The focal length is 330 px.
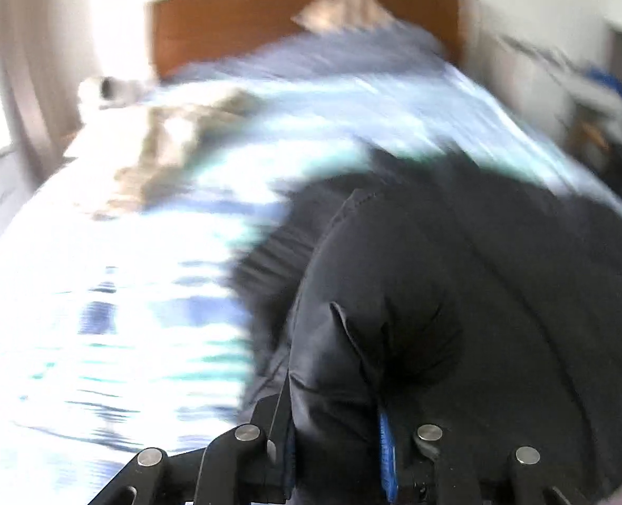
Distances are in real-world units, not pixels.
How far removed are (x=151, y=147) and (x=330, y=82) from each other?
0.776 meters

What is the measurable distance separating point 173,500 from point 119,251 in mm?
456

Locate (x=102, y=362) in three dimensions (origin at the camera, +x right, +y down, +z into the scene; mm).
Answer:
(-229, 109, 290)

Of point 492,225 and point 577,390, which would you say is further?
point 492,225

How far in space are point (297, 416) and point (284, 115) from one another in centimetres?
90.1

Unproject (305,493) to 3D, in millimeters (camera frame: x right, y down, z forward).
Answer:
(-3, 72, 80)

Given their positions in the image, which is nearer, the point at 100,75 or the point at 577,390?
the point at 577,390

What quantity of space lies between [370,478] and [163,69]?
2034 millimetres

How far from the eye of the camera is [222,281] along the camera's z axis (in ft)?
1.222

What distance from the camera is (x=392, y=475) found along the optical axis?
6.2 cm

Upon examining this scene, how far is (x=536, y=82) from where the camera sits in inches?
51.15

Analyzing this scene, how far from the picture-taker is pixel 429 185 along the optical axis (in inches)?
19.64

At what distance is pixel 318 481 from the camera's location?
0.260ft

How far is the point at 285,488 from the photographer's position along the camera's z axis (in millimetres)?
63

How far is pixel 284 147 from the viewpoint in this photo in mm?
678

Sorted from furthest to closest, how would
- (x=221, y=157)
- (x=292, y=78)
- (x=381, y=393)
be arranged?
(x=292, y=78), (x=221, y=157), (x=381, y=393)

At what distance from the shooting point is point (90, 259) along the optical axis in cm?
42.6

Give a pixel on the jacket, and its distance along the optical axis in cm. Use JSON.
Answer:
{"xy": [496, 308], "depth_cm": 27.7}
